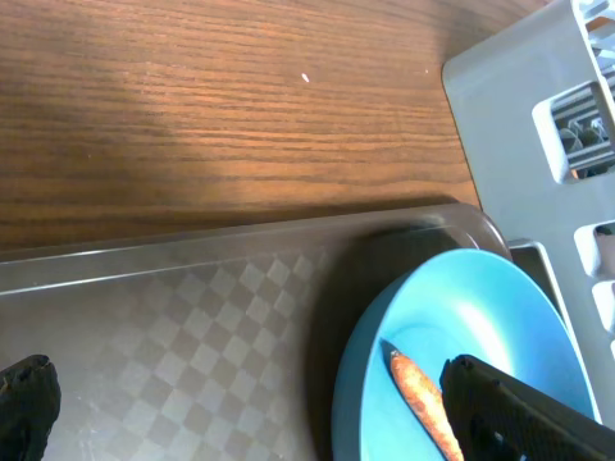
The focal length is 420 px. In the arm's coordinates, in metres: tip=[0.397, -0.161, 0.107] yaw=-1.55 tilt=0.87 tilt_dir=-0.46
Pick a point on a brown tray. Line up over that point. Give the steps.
Brown tray: at (190, 325)
Spot straight below the gripper: (129, 364)
Error right in the picture ≈ 0.027 m
Error up in the picture ≈ 0.018 m
Picture right, in the arm's axes = (cos(yaw), sin(yaw)) = (cos(-1.55), sin(-1.55)) = (0.021, -1.000)
Picture up, in the arm's axes = (-sin(yaw), cos(yaw)) = (1.000, 0.021)
Move = error right × picture right + error up × picture up = 0.027 × (0.021, -1.000) + 0.018 × (1.000, 0.021) = (0.019, -0.027) m
Goal = tip + move = (0.397, -0.161) + (0.019, -0.027) = (0.416, -0.188) m
Length of the move = √(0.019² + (-0.027)²) = 0.033 m
Lined up to begin with (within 0.02 m)? 0.033 ≥ 0.02, so no
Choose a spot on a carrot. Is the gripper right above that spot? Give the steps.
Carrot: at (420, 392)
Spot straight below the gripper: (129, 364)
Error right in the picture ≈ 0.166 m
Error up in the picture ≈ -0.015 m
Picture right, in the arm's axes = (cos(yaw), sin(yaw)) = (cos(-1.55), sin(-1.55)) = (0.021, -1.000)
Picture up, in the arm's axes = (-sin(yaw), cos(yaw)) = (1.000, 0.021)
Move = error right × picture right + error up × picture up = 0.166 × (0.021, -1.000) + (-0.015) × (1.000, 0.021) = (-0.012, -0.166) m
Goal = tip + move = (0.397, -0.161) + (-0.012, -0.166) = (0.385, -0.327) m
Length of the move = √((-0.012)² + (-0.166)²) = 0.166 m
Lined up (within 0.02 m)? 0.166 ≥ 0.02, so no
